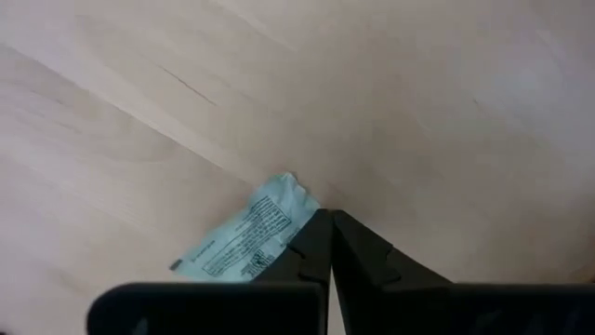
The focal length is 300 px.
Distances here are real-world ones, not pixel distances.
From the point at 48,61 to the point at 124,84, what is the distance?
0.112ft

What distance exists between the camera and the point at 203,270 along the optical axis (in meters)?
0.135

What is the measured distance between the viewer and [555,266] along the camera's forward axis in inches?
4.05

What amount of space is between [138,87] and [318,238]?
90mm

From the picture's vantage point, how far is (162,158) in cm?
12.2

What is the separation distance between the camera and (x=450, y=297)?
35mm

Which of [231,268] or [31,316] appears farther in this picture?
[31,316]

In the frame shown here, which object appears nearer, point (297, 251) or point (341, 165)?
point (297, 251)

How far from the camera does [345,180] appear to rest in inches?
4.29

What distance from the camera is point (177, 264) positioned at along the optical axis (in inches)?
5.40

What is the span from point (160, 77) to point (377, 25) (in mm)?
79

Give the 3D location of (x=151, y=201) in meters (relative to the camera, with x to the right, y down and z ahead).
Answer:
(-0.064, 0.014, 0.130)

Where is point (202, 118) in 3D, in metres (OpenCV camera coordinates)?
(-0.036, -0.019, 0.113)

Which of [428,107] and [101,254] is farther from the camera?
[101,254]

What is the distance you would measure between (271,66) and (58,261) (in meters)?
0.151

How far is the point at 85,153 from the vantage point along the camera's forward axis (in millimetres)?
129

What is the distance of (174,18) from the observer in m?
0.104

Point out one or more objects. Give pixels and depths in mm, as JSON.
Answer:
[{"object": "pale green packet", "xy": [247, 232], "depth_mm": 126}]
